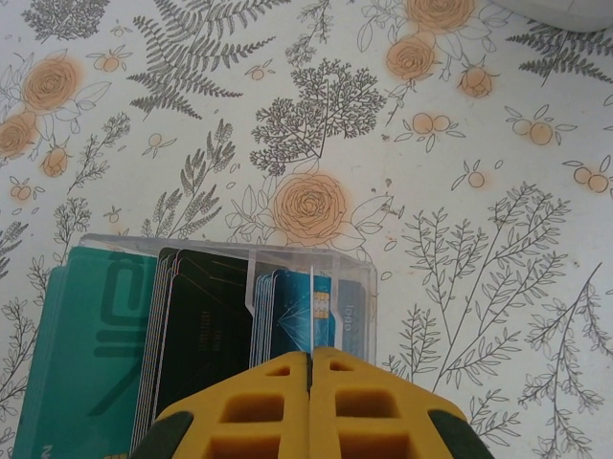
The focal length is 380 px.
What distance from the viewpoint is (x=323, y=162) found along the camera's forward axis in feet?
0.689

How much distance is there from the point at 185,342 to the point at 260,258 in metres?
0.042

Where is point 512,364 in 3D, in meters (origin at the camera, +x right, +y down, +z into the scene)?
(0.098, 0.063, 0.174)

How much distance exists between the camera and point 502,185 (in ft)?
0.638

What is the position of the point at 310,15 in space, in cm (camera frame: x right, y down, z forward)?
(0.5, -13.4, 23.4)

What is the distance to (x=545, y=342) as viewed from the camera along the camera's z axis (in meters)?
0.175

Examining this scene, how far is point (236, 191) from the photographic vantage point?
212mm

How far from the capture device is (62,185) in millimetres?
228

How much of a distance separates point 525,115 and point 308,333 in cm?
16.5

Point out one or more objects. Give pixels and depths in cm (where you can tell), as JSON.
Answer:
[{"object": "clear box", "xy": [359, 286]}, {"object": "thin credit card", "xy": [317, 306], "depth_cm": 15.6}]

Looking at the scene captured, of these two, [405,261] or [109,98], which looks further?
[109,98]

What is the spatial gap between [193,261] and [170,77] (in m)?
0.148

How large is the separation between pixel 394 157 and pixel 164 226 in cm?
13.4

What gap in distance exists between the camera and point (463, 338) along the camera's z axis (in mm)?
180

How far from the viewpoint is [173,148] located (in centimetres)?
22.4

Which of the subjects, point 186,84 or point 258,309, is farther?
point 186,84

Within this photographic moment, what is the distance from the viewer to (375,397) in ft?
0.232

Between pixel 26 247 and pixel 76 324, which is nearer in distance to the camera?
pixel 76 324
